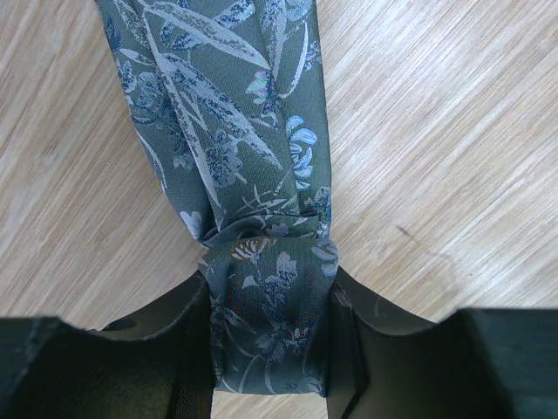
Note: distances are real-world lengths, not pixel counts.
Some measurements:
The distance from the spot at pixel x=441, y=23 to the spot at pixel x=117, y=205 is 14.0 cm.
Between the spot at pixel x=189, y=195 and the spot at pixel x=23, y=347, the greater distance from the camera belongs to the spot at pixel x=189, y=195.
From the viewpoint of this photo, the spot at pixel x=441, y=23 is 11.9 cm away.
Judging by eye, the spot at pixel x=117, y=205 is 13.8 cm from the camera.
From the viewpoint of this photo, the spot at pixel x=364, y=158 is 13.8 cm away.
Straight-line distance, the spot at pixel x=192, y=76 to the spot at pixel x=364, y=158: 7.1 cm.
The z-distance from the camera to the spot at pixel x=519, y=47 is 12.4 cm.
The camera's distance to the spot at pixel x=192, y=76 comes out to 11.2 cm.
